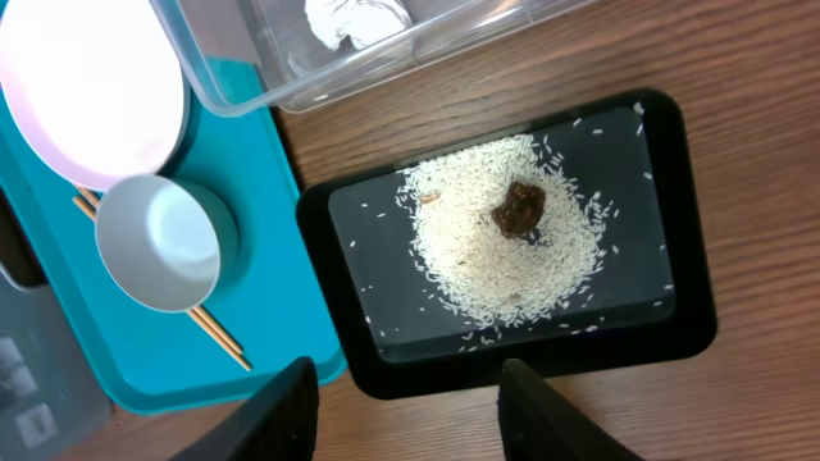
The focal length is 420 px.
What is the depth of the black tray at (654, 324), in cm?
30.3
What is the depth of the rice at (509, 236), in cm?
33.9
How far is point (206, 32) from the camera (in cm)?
25.9
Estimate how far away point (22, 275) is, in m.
0.421
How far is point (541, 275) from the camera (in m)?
0.328
